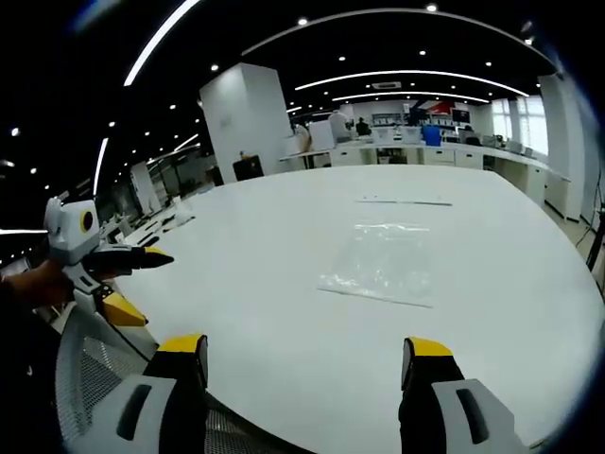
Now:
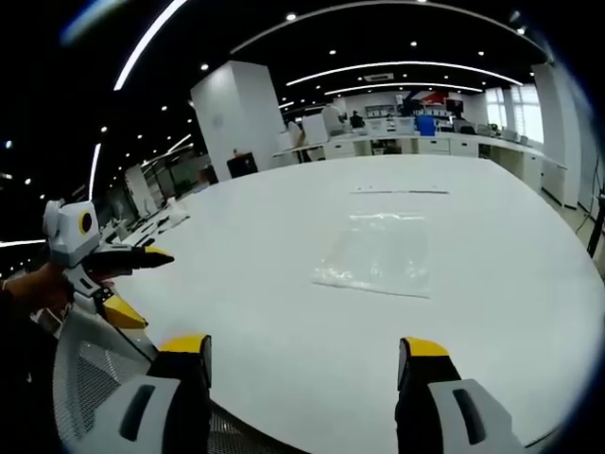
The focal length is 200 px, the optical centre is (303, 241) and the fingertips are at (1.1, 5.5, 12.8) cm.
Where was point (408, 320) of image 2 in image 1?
[411, 327]
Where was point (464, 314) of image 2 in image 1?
[465, 323]
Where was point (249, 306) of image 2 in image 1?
[252, 309]
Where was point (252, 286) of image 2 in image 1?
[257, 289]
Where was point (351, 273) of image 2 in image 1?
[356, 281]
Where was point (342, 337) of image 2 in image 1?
[346, 342]
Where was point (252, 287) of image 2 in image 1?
[257, 290]
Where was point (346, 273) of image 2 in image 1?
[352, 281]
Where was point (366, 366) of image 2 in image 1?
[368, 371]
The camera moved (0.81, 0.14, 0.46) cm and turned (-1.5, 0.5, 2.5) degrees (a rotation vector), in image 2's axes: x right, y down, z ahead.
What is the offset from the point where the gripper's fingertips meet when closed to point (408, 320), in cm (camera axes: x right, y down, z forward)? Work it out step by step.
In image 1: (411, 327)
Lens distortion: too large to triangulate
Depth by eye ≈ 19.4 cm
Right of the camera ≈ 12.1 cm
Down from the camera ≈ 9.0 cm
Offset = (right, down, depth) - fingertips = (12.1, 9.0, 19.4) - (1.1, 5.5, 12.8) = (11.0, 3.5, 6.6) cm
Between the fingers? no
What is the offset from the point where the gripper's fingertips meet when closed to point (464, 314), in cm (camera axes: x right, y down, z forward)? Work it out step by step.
In image 1: (465, 323)
Lens distortion: too large to triangulate
Depth by eye ≈ 16.8 cm
Right of the camera ≈ 19.1 cm
Down from the camera ≈ 8.6 cm
Offset = (right, down, depth) - fingertips = (19.1, 8.6, 16.8) - (1.1, 5.5, 12.8) = (18.0, 3.1, 4.0) cm
Between the fingers? no
